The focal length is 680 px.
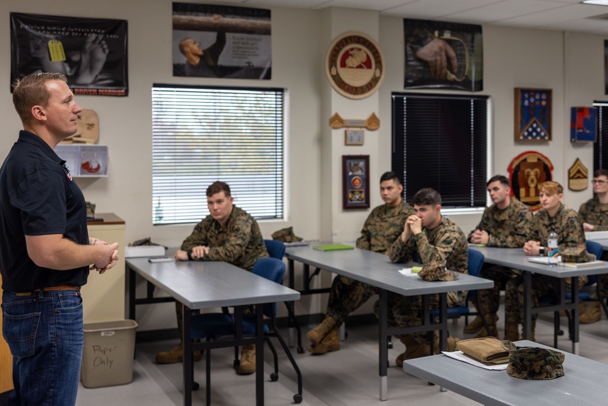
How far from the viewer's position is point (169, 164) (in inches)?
229

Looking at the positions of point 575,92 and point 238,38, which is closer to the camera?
point 238,38

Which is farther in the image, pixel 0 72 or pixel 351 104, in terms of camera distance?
pixel 351 104

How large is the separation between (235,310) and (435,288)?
1.17m

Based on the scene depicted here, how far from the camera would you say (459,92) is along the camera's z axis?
6.78m

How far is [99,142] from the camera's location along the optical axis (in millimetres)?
5465

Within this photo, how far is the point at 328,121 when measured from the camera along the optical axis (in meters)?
6.08

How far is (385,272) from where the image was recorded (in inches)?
177

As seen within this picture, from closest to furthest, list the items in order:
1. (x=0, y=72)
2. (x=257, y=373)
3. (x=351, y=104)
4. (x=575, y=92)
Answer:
(x=257, y=373)
(x=0, y=72)
(x=351, y=104)
(x=575, y=92)

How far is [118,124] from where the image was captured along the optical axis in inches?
218

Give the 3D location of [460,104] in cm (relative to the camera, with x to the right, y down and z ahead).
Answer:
(158, -99, 687)

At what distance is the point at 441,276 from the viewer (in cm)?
412

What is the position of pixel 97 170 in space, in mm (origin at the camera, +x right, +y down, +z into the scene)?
(-1637, -257, 5387)

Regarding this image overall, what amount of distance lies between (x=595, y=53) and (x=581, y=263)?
3.65 m

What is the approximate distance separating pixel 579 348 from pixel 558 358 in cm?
340

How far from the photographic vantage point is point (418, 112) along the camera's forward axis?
21.9 ft

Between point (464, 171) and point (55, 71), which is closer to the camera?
point (55, 71)

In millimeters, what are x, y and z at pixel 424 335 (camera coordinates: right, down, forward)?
(825, 911, 4664)

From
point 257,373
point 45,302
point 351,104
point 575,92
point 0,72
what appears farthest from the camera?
point 575,92

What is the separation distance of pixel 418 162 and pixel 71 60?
334 cm

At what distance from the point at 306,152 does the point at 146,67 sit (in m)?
1.60

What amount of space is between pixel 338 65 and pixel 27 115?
4.02 meters

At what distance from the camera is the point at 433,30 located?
21.6 feet
